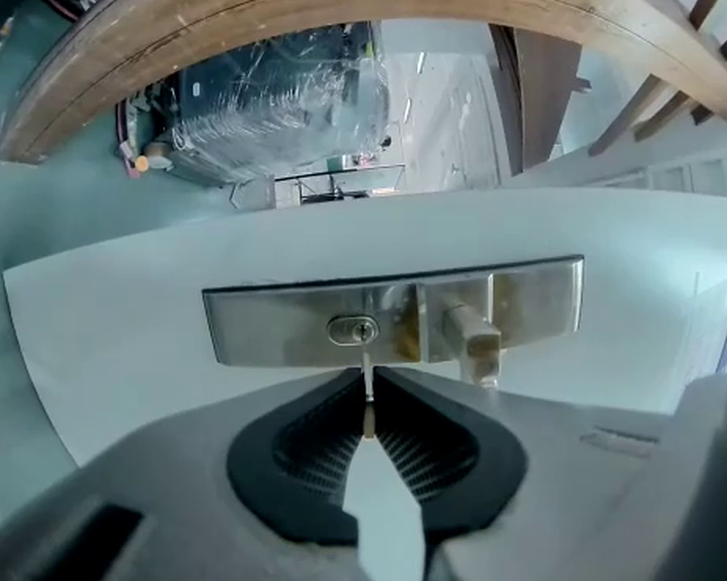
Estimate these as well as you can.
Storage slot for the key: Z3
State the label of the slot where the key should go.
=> Z3
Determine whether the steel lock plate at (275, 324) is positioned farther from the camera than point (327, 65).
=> No
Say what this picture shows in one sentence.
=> A gripper is holding a key at the lock of a pale door fitted with a metal plate and handle.
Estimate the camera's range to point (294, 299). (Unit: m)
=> 0.163 m
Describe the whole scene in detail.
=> A gripper with black ribbed fingers holds a key at the lock of a pale door, which has a metal plate with a handle on it. Beyond the door are a large dark object wrapped in clear plastic, a light floor and some brown wooden pieces. A curved-looking wooden beam runs across the top of the view.
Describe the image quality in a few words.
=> Slightly soft, with strong fisheye distortion
